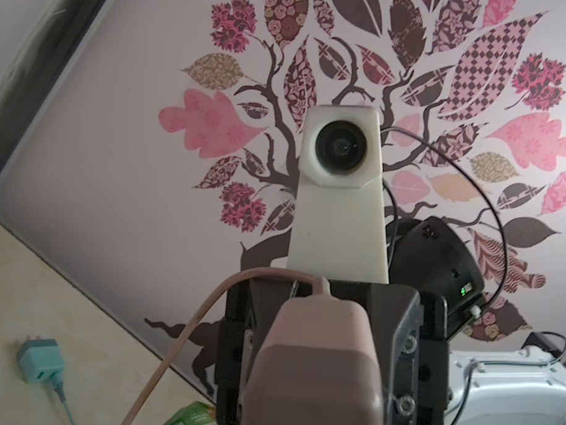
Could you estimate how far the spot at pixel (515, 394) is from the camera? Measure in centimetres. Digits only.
33.3
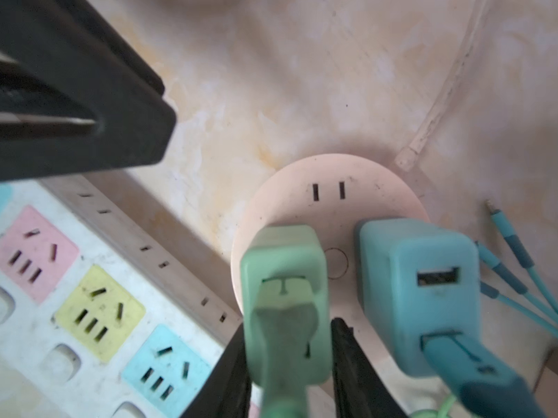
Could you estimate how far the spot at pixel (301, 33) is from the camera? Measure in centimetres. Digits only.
13.5
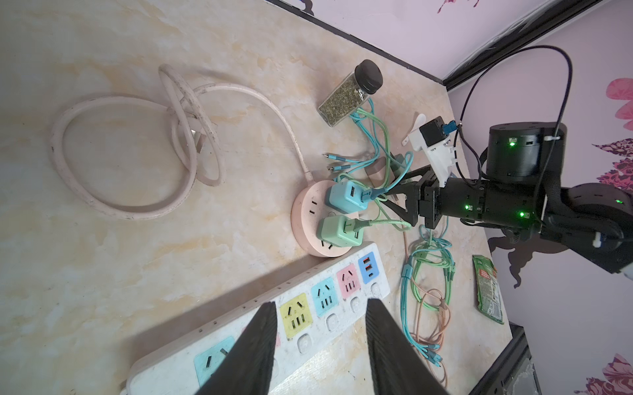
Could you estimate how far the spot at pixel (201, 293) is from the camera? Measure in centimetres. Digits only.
22.9
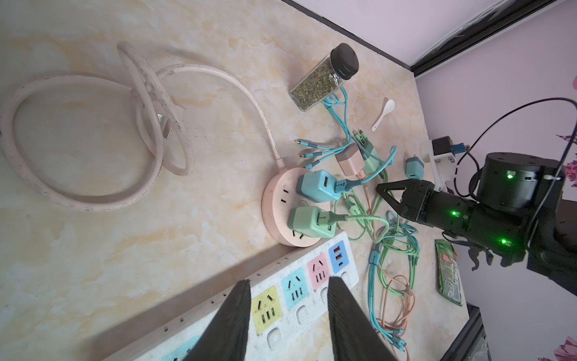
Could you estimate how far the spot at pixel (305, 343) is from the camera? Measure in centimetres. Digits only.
29.0
